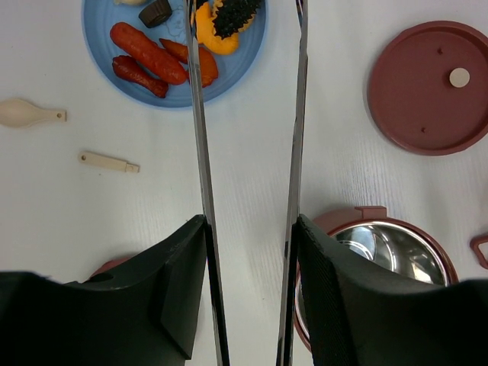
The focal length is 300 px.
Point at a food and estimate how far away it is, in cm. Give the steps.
Location: (131, 40)
Endpoints: (113, 26), (184, 81)
Apparent span = √((184 − 113)² + (81 − 26)²) = 90 px
True span ≈ 9.1 cm
Depth = focal length × true span ÷ apparent span = 300 × 9.1 ÷ 90 = 30.3 cm
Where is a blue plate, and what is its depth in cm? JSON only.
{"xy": [102, 14], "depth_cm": 32.8}
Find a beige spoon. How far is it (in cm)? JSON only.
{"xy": [17, 113], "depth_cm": 33.7}
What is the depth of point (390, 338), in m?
0.053
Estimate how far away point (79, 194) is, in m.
0.353
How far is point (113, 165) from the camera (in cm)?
34.7
